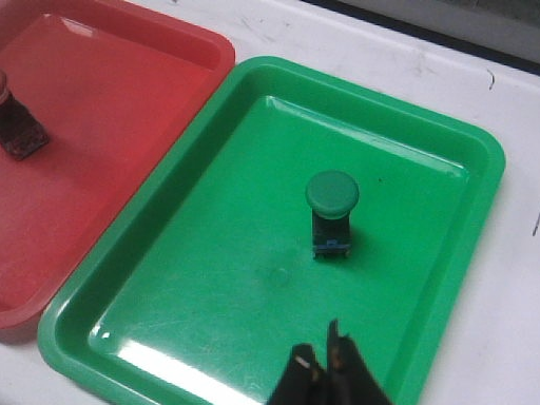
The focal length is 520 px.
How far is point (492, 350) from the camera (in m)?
0.390
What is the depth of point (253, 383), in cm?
37.4
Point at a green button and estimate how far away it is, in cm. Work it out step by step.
Location: (331, 192)
Opposite edges: (314, 211), (349, 176)
Size in pixels = √((349 - 314)² + (211 - 176)²) = 49 px
Actual size ≈ 3.7 cm
Distance = focal length · actual size / size in pixels = 520 · 3.7 / 49 = 39.3 cm
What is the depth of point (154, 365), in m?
0.378
